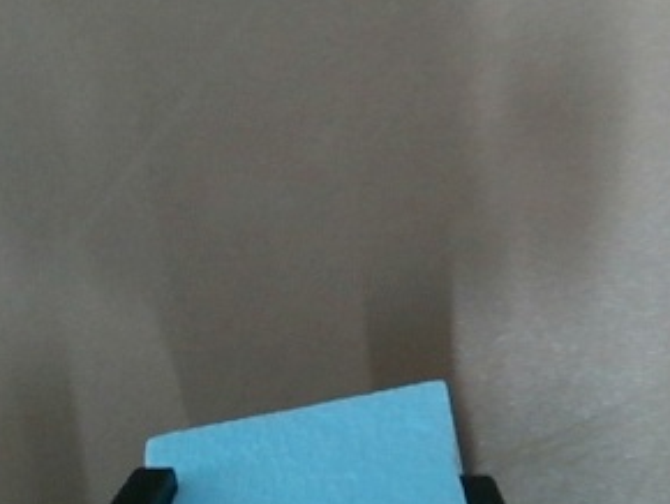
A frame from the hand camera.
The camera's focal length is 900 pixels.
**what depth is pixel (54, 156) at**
197 mm.

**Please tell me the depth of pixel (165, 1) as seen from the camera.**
184 mm.

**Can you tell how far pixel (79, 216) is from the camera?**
200 mm.

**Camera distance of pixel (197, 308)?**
203 mm.

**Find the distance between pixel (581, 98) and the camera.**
177 mm.

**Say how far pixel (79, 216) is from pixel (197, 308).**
33 mm.

